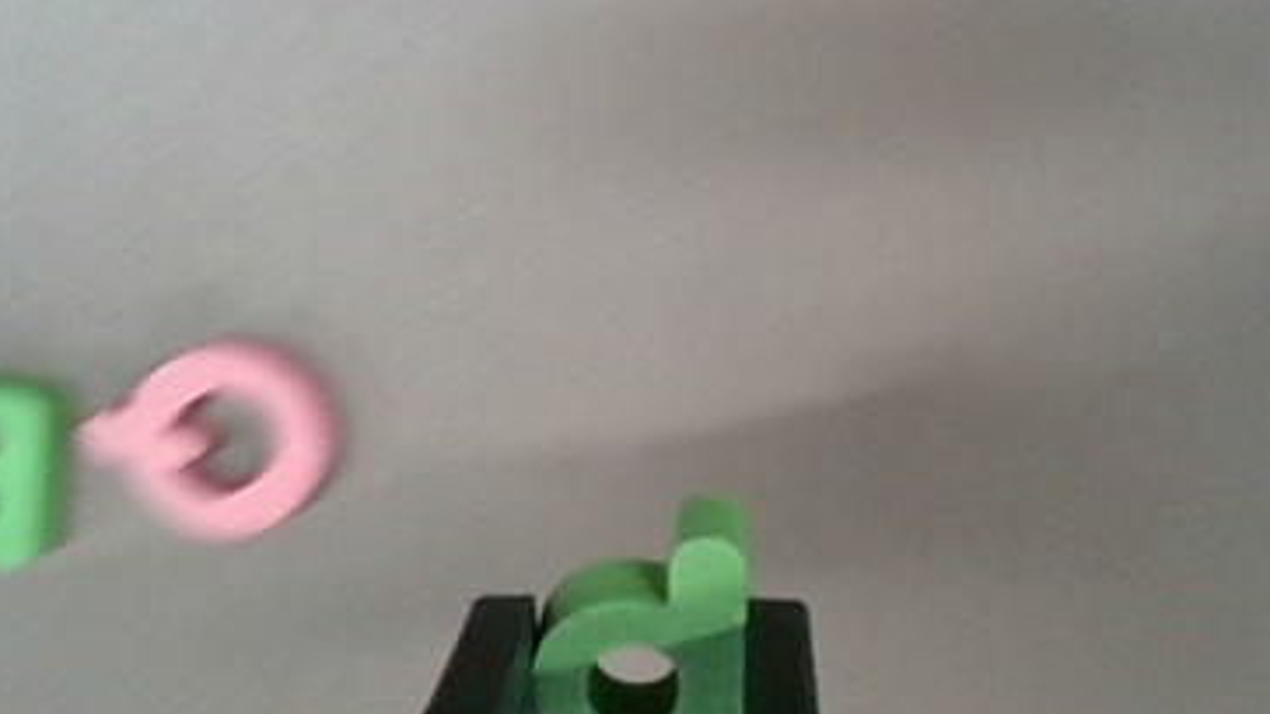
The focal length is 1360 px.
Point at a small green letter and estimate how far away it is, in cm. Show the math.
Pixel: (683, 610)
Endpoints: (544, 630), (743, 630)
Span in the image = 743 − 544 = 199 px
Physical span ≈ 2.2 cm
Distance from the camera = focal length × physical span / span in the image = 1360 × 2.2 / 199 = 15.0 cm
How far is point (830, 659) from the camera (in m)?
0.238
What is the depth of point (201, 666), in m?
0.235
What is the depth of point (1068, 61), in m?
0.223
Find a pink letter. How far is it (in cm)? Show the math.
Pixel: (145, 435)
Endpoints: (145, 499), (309, 379)
Span in the image = √((309 − 145)² + (499 − 379)²) = 203 px
Physical span ≈ 3.5 cm
Distance from the camera = focal length × physical span / span in the image = 1360 × 3.5 / 203 = 23.4 cm
